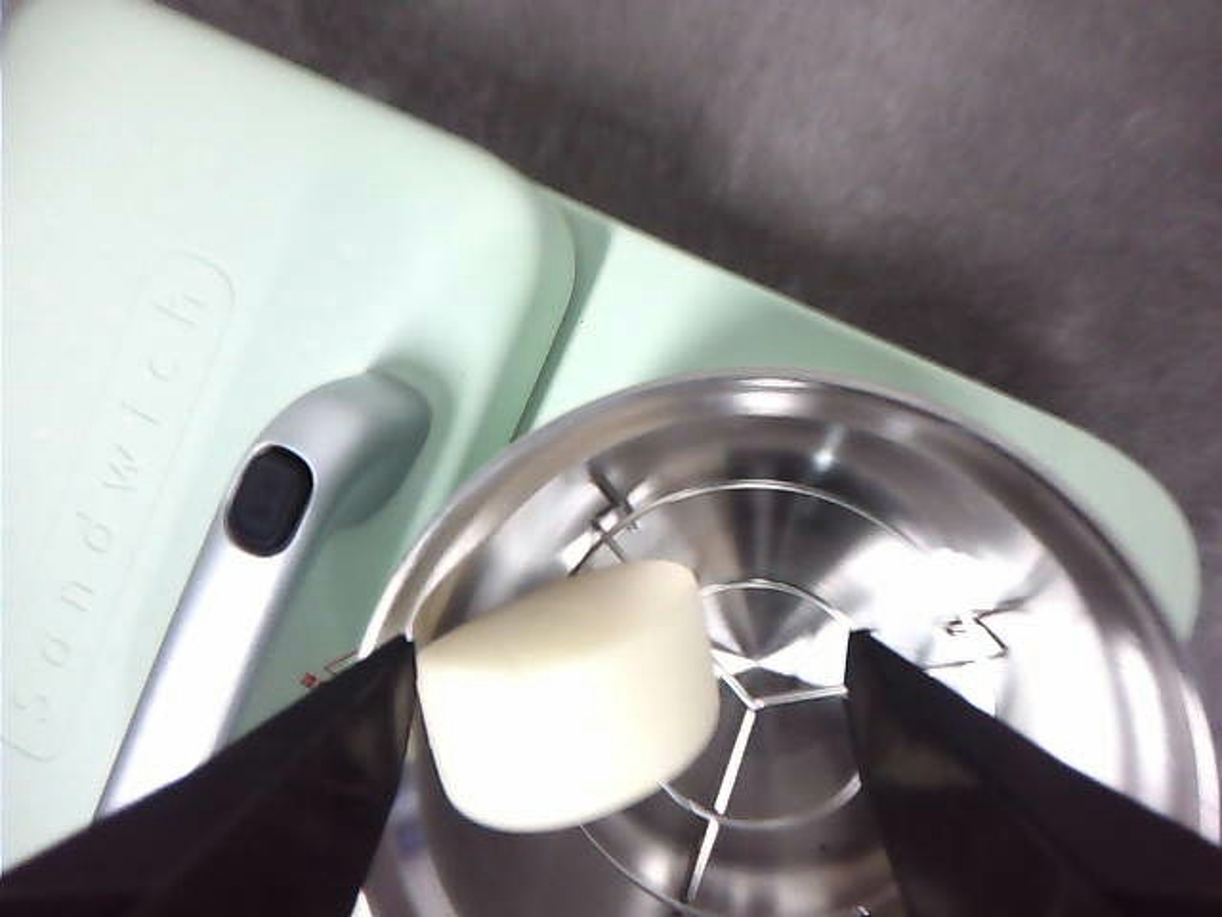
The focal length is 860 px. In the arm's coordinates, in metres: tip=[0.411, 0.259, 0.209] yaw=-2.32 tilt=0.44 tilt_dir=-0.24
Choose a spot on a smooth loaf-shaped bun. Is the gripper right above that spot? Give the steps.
Smooth loaf-shaped bun: pixel (575, 698)
Where the gripper would land: (681, 612)
Offset right in the picture ≈ -0.015 m
Offset up in the picture ≈ -0.013 m
Picture right, in the arm's axes = (cos(yaw), sin(yaw)) = (cos(-2.32), sin(-2.32)) = (-0.681, -0.732)
Picture up, in the arm's axes = (-sin(yaw), cos(yaw)) = (0.732, -0.681)
Move = offset right × picture right + offset up × picture up = -0.015 × (-0.681, -0.732) + (-0.013) × (0.732, -0.681) = (0.001, 0.020) m
Goal = tip + move = (0.411, 0.259) + (0.001, 0.020) = (0.412, 0.279) m
Length of the move = √(0.001² + 0.020²) = 0.02002 m
Lined up (within 0.02 m)? 0.02002 ≥ 0.02, so no
